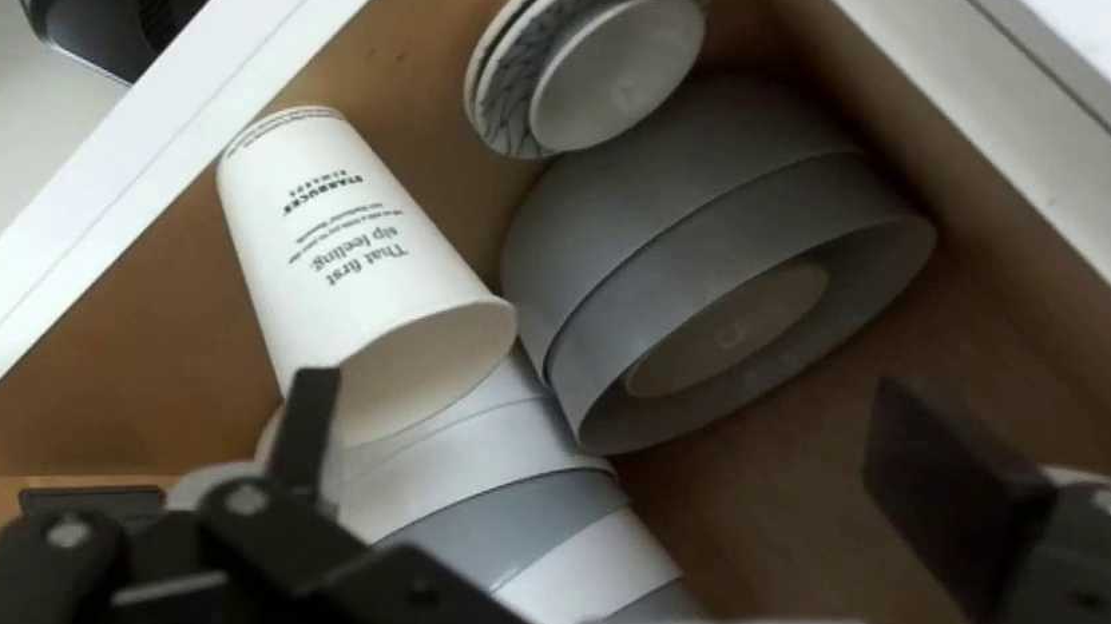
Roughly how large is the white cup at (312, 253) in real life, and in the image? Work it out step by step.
Actual size: about 11.2 cm
Endpoints: (223, 152), (447, 406)
Size in pixels = sqrt((447 - 223)^2 + (406 - 152)^2) = 339 px
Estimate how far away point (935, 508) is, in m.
0.140
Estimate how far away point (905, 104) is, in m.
0.246
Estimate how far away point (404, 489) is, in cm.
43.7
